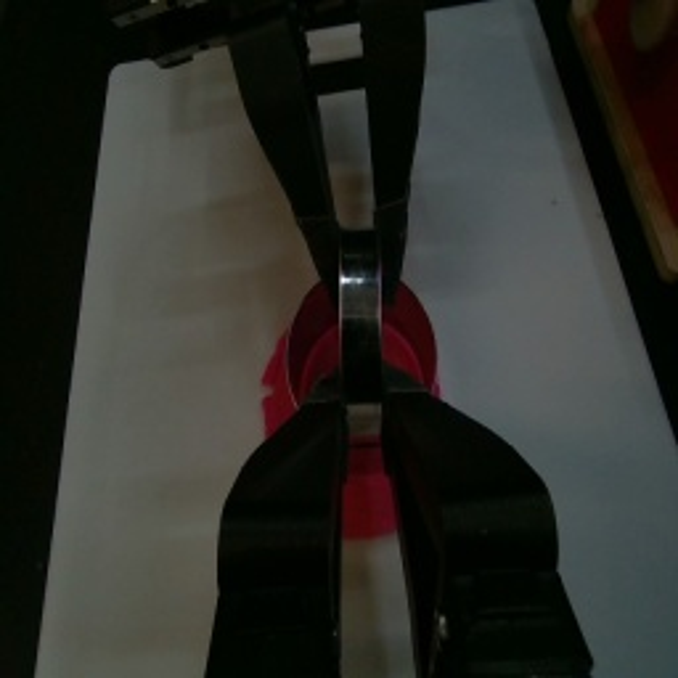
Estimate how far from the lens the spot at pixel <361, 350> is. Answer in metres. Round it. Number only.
0.11

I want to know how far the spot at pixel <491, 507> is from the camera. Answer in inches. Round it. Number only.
3

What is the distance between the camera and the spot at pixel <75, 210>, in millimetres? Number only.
248

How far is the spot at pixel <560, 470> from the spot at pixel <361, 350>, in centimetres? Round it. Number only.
12

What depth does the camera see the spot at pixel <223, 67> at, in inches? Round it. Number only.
11

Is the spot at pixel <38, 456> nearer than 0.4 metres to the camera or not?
Yes.

